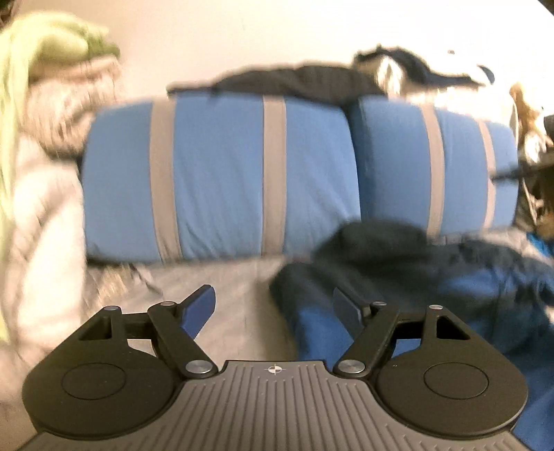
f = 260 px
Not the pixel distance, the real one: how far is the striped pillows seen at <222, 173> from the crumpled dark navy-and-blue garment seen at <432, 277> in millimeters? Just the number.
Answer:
429
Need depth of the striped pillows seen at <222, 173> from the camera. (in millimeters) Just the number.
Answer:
427
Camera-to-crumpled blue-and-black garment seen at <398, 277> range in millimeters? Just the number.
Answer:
425
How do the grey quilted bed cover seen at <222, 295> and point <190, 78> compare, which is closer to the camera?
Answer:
grey quilted bed cover seen at <222, 295>
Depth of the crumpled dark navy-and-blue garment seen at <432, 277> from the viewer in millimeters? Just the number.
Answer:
417
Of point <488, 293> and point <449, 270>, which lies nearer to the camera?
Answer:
point <488, 293>
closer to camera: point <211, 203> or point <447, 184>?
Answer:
point <211, 203>
